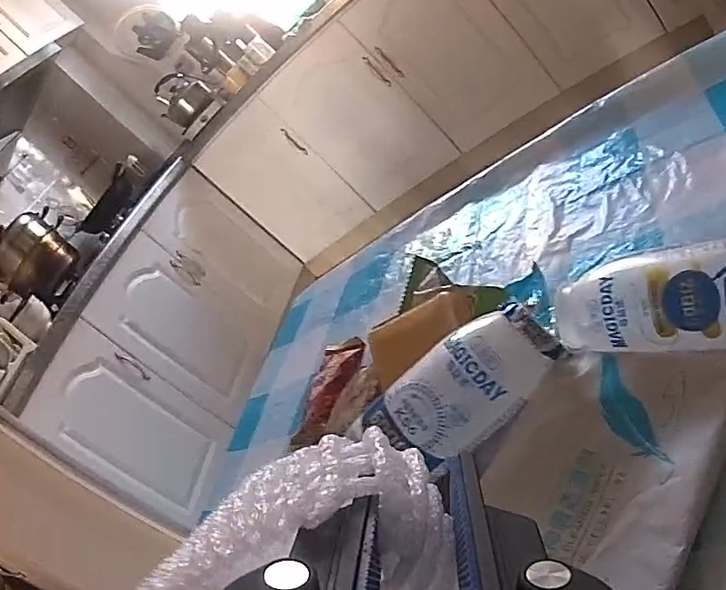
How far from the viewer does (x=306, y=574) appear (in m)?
0.077

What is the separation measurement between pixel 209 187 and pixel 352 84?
0.723 meters

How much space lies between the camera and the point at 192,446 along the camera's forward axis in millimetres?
1567

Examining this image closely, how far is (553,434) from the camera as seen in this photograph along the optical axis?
18.8 cm

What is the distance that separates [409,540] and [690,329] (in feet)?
0.417

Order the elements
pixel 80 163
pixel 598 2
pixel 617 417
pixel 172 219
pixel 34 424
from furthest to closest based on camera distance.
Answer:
pixel 80 163, pixel 172 219, pixel 598 2, pixel 34 424, pixel 617 417

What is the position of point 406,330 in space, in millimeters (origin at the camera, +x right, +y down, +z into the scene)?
(22, 18, 274)

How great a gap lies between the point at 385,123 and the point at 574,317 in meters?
1.711

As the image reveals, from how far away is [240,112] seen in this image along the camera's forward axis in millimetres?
1884

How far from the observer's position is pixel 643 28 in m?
1.377

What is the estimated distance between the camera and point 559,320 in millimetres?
218

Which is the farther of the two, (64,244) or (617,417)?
(64,244)

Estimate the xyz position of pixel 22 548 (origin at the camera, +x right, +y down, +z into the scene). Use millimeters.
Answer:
(-728, 501, 885)

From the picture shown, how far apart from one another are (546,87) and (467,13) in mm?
350

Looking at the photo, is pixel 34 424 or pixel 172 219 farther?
pixel 172 219

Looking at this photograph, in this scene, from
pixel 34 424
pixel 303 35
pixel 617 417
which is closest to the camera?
pixel 617 417

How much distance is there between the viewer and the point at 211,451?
1.608 metres

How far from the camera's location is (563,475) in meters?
0.176

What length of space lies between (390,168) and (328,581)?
1.919 m

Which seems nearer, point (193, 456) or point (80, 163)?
point (193, 456)

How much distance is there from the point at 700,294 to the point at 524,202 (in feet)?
0.696

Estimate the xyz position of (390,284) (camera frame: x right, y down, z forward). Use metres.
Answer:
(0.021, -0.008, 0.432)

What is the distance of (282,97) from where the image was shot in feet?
5.955
